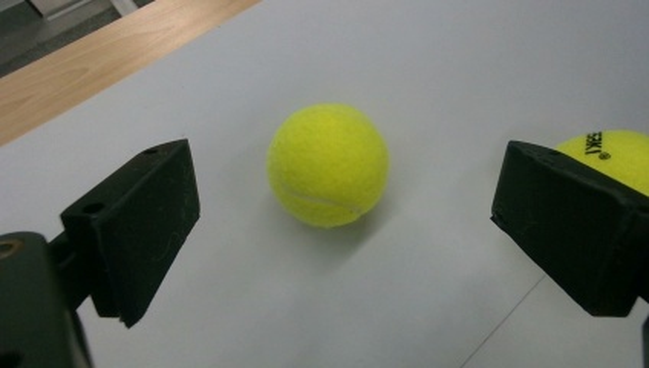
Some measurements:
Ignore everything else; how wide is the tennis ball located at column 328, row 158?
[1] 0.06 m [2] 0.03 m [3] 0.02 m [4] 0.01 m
[1]
